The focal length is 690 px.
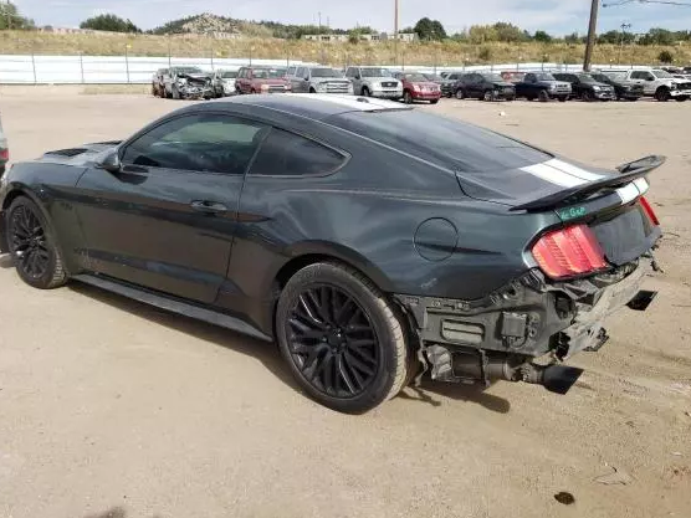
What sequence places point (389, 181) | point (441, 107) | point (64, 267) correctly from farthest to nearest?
point (441, 107), point (64, 267), point (389, 181)

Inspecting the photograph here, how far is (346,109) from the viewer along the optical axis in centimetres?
403

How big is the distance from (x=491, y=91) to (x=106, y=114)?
2010 centimetres

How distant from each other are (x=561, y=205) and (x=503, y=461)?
1180 millimetres

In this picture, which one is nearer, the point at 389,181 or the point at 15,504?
the point at 15,504

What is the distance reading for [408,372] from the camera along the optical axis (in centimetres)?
336

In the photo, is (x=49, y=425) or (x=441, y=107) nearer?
(x=49, y=425)

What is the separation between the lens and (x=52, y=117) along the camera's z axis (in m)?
20.9

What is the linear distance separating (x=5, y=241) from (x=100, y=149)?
3.49 feet

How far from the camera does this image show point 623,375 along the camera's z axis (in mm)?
3974

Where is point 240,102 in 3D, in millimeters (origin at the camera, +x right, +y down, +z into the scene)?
(-644, -961, 4187)

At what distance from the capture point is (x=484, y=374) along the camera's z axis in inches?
124

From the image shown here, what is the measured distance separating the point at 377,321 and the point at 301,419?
67cm

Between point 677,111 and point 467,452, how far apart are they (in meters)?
27.9

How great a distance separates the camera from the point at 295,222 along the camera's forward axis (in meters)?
3.53

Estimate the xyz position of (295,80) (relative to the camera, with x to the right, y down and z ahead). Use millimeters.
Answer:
(-2243, -7973, 30438)

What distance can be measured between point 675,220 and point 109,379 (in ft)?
21.0

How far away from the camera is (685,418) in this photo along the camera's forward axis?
11.6 ft

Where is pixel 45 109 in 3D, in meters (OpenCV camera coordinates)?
(-10.87, -5.40, 24.59)

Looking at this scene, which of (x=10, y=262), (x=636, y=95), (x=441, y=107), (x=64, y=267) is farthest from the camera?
(x=636, y=95)

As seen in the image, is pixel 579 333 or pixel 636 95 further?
pixel 636 95

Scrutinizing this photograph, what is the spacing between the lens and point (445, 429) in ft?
11.1

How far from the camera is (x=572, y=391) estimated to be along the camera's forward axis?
3.80 metres
